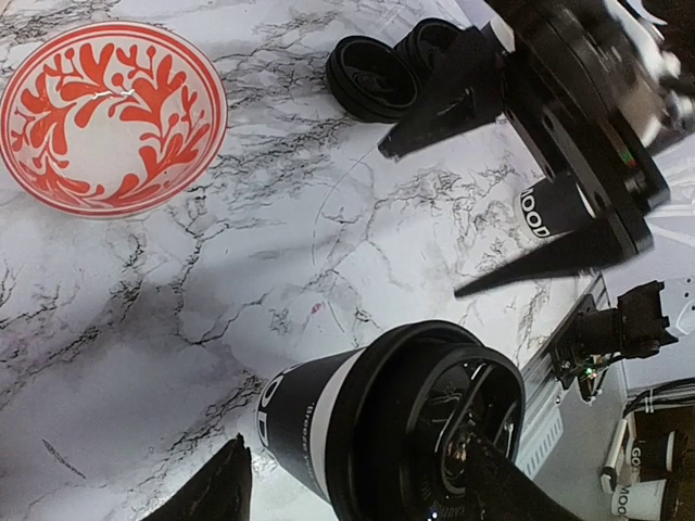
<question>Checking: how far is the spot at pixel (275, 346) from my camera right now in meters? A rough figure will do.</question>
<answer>0.21 meters</answer>
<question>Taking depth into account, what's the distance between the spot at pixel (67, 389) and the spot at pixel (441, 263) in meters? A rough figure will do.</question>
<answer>0.29 meters</answer>
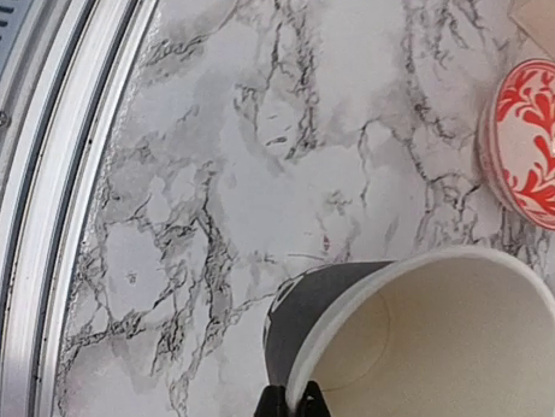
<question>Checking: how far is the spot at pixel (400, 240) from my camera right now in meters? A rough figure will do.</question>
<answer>0.27 meters</answer>
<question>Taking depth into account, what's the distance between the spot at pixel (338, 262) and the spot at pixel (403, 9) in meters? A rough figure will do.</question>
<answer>0.19 meters</answer>
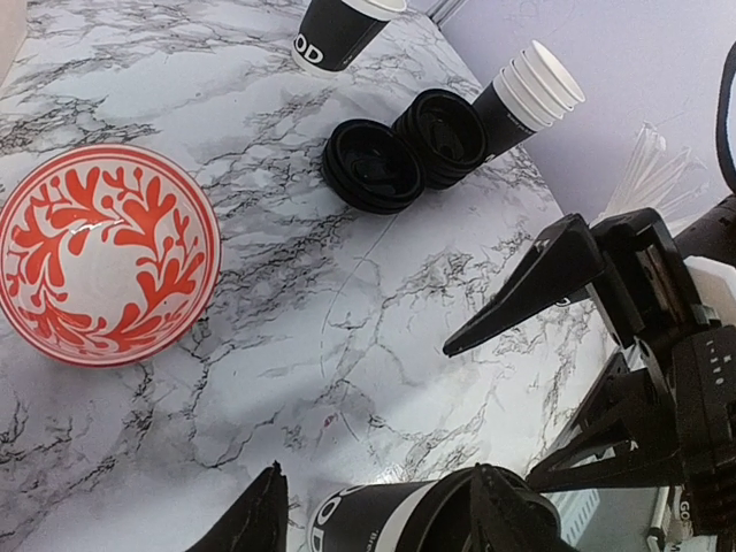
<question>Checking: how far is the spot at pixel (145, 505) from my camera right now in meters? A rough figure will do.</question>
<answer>0.16 meters</answer>
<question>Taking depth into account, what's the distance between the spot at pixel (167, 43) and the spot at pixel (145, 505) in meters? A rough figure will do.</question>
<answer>0.37 meters</answer>
